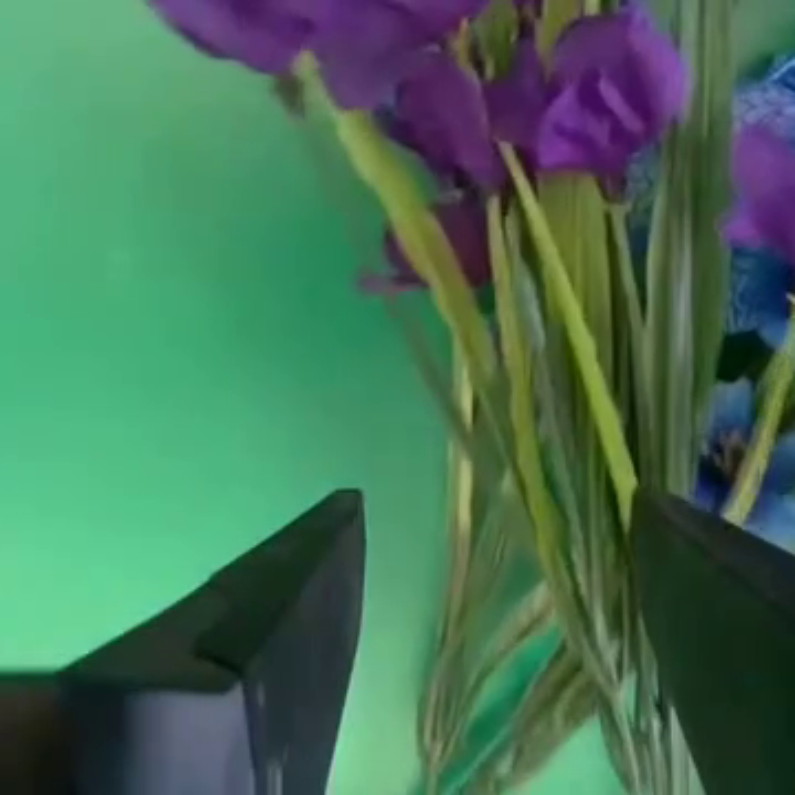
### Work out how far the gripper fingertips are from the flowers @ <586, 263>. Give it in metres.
0.045

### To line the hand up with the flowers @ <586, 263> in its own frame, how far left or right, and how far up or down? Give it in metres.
0.014 right, 0.033 up

